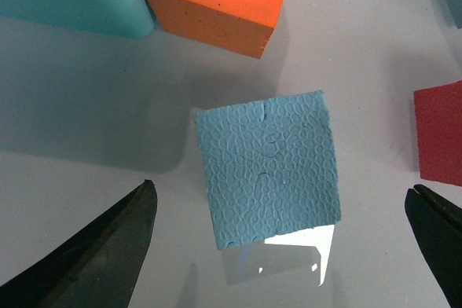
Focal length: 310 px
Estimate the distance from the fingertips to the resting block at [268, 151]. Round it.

3 centimeters

